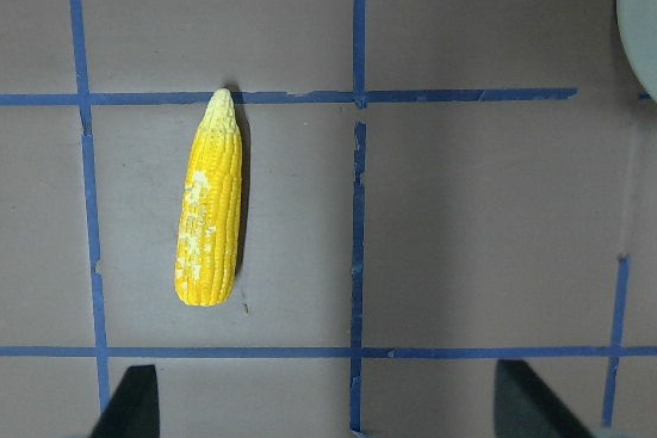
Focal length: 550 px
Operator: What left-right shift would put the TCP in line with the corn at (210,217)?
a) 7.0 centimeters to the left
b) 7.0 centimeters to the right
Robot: a
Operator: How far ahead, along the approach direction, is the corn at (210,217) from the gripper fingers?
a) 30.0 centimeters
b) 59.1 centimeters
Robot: a
